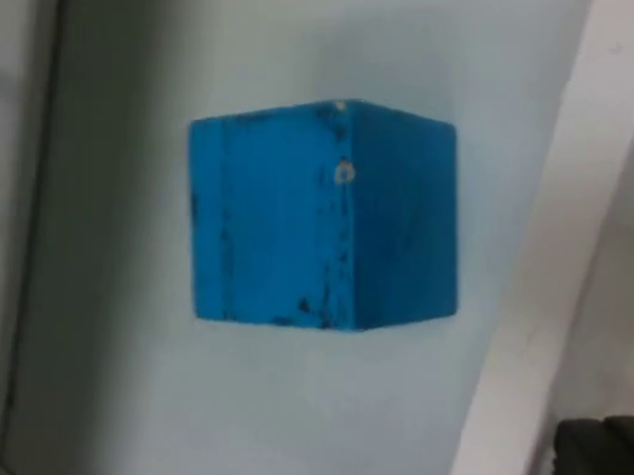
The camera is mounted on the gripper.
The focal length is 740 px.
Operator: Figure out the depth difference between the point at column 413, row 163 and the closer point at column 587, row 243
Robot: 7.7 cm.
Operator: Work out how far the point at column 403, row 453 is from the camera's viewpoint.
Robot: 21.5 cm.
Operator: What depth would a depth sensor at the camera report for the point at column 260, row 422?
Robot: 25.6 cm.
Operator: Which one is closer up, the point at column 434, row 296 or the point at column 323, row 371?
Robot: The point at column 434, row 296.
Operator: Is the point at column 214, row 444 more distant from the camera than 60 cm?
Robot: No.
